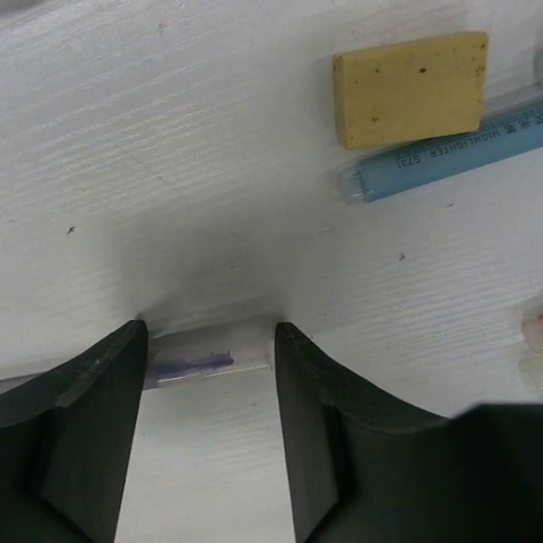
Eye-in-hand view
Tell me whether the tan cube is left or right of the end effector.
Easy: right.

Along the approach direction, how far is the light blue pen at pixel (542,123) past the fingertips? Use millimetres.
Estimated 17mm.

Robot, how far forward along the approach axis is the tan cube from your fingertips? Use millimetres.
16mm in the pointing direction.

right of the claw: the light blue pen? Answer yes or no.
Yes

